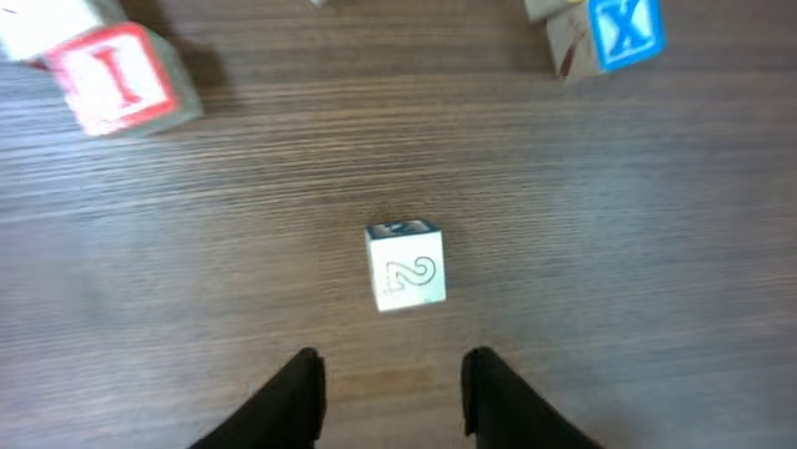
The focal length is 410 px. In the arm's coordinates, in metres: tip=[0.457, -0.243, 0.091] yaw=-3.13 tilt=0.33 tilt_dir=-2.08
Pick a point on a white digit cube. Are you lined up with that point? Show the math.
White digit cube: at (407, 265)
Spot straight below the gripper: (367, 274)
Gap right in the picture ≈ 0.016 m
Gap up in the picture ≈ 0.006 m
Picture right, in the arm's axes = (cos(yaw), sin(yaw)) = (cos(-3.13), sin(-3.13)) = (-1.000, -0.012)
Picture up, in the arm's axes = (-sin(yaw), cos(yaw)) = (0.012, -1.000)
Move = gap right × picture right + gap up × picture up = 0.016 × (-1.000, -0.012) + 0.006 × (0.012, -1.000) = (-0.016, -0.006) m
Target = tip + move = (0.457, -0.243) + (-0.016, -0.006) = (0.441, -0.249) m
Length of the move = √((-0.016)² + (-0.006)²) = 0.017 m
Lined up (within 0.02 m)? 0.017 < 0.02, so yes
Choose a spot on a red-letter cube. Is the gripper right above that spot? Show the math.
Red-letter cube: at (118, 76)
Spot straight below the gripper: (367, 274)
Gap right in the picture ≈ -0.085 m
Gap up in the picture ≈ 0.075 m
Picture right, in the arm's axes = (cos(yaw), sin(yaw)) = (cos(-3.13), sin(-3.13)) = (-1.000, -0.012)
Picture up, in the arm's axes = (-sin(yaw), cos(yaw)) = (0.012, -1.000)
Move = gap right × picture right + gap up × picture up = -0.085 × (-1.000, -0.012) + 0.075 × (0.012, -1.000) = (0.086, -0.074) m
Target = tip + move = (0.457, -0.243) + (0.086, -0.074) = (0.543, -0.317) m
Length of the move = √(0.086² + (-0.074)²) = 0.113 m
Lined up (within 0.02 m)? 0.113 ≥ 0.02, so no
